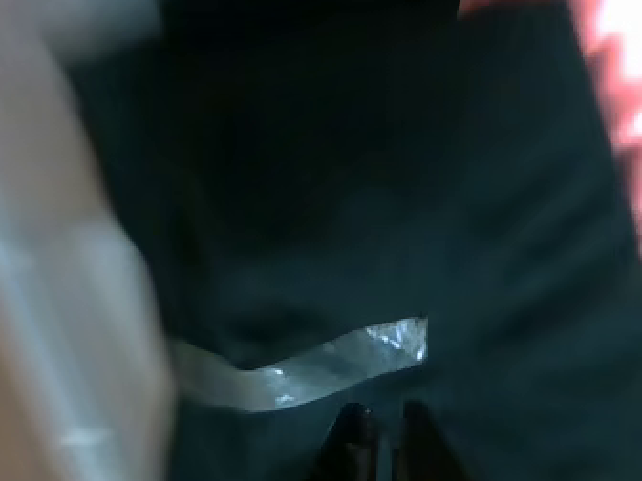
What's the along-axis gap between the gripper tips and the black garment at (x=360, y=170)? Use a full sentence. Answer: The remaining forward travel before the fingers are even with the black garment at (x=360, y=170) is 87 mm.
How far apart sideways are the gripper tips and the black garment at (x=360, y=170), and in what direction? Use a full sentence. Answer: Seen from the wrist camera, the black garment at (x=360, y=170) is offset from the fingertips by 2 mm left.
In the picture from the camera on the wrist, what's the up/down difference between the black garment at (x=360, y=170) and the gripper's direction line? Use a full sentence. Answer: In the end effector frame, the vertical misalignment between the approach axis and the black garment at (x=360, y=170) is 8 mm up.
